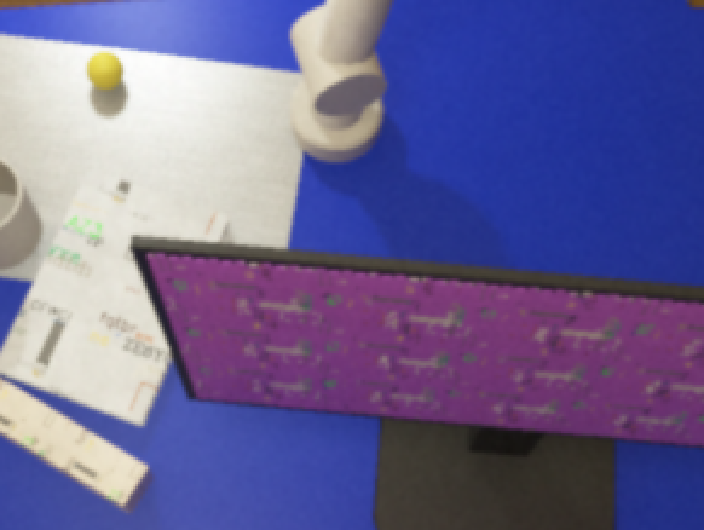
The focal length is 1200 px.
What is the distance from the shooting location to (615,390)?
2.790ft

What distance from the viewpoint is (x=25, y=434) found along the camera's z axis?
106.7cm

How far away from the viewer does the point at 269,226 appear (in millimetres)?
1197

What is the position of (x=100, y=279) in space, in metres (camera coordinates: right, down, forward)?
(-0.244, 0.014, 1.157)

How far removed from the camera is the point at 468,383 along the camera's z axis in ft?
2.84

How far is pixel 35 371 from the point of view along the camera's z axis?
1122 millimetres

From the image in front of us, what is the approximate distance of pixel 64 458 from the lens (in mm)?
1060

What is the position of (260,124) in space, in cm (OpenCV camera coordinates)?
(-9.5, -14.5, 123.8)

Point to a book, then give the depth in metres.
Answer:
(102, 301), 1.149 metres

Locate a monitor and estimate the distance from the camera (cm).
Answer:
[564,376], 82.8 cm

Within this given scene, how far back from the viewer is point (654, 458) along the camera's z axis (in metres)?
1.13

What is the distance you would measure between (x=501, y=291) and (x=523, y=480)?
46.4 centimetres

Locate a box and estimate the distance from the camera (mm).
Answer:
(49, 436), 1067 mm

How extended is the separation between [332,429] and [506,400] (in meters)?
0.27

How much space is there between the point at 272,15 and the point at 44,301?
394mm

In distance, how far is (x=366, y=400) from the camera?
3.068 feet
